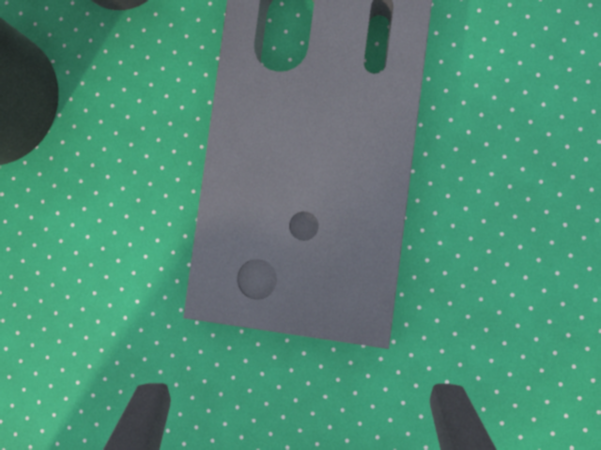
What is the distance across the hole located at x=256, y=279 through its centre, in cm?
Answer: 2.0 centimeters.
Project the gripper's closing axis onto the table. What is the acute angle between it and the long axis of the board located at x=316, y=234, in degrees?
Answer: 83°.
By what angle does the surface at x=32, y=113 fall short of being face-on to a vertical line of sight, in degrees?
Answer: 87°.
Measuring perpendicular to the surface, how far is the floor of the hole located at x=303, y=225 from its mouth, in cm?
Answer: 0.5 centimeters.
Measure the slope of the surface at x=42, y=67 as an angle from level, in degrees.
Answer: 87°.
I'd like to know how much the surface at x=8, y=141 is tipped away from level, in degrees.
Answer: 87°.
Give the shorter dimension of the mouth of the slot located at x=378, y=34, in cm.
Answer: 1.1 centimeters.
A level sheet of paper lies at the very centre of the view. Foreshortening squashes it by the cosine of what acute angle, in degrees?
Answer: 6°.
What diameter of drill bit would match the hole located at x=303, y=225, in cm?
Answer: 1.4 centimeters.
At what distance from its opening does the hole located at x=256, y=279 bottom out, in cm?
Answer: 0.4 centimeters.
